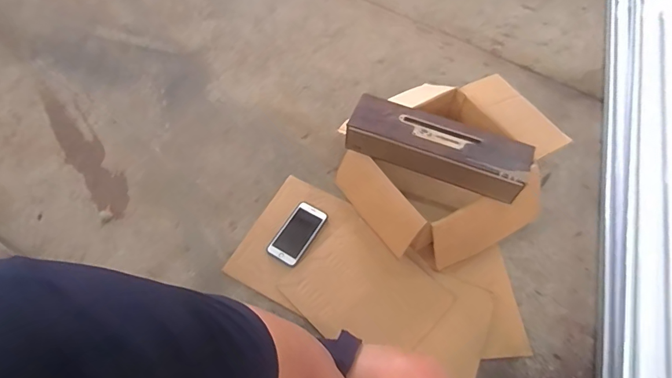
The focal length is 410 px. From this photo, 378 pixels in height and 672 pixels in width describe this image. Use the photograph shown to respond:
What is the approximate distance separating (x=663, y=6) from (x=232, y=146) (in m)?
1.262

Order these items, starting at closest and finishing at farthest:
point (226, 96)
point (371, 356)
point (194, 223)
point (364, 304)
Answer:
point (371, 356) → point (364, 304) → point (194, 223) → point (226, 96)

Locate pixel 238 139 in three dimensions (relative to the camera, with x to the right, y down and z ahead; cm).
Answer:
(-26.7, -13.5, 112.1)

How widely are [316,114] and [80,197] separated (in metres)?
0.656

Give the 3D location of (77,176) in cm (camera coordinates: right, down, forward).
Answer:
(-68.3, -3.2, 107.4)

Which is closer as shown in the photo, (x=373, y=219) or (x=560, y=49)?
(x=373, y=219)

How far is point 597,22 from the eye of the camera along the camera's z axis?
140.2cm

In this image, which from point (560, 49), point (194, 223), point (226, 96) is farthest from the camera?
point (560, 49)

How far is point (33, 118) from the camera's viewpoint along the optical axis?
1155 mm

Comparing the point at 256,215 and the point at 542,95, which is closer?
the point at 256,215

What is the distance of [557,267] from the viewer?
947 mm

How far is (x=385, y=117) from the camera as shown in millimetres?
891

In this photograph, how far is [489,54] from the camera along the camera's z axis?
1.328 metres

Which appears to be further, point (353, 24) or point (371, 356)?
point (353, 24)

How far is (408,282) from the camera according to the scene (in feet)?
2.969

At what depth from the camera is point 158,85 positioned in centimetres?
120.2

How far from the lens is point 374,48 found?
1.309 metres

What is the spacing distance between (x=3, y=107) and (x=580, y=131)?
1.651m

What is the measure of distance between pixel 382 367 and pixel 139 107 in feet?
3.421

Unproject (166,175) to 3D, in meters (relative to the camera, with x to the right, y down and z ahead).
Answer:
(-0.433, -0.034, 1.046)

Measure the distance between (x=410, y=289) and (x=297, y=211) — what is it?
0.321 metres

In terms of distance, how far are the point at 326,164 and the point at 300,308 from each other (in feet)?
1.245

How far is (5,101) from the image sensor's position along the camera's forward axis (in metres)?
1.200
